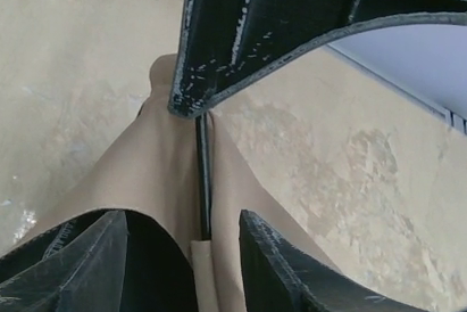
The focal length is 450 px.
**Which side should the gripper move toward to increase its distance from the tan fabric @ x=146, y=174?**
right

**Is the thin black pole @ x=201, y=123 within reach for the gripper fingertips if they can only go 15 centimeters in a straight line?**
Yep

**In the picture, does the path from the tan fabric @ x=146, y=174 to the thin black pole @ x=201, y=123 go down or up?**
up

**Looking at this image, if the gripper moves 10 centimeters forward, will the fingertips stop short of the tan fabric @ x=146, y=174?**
Nope

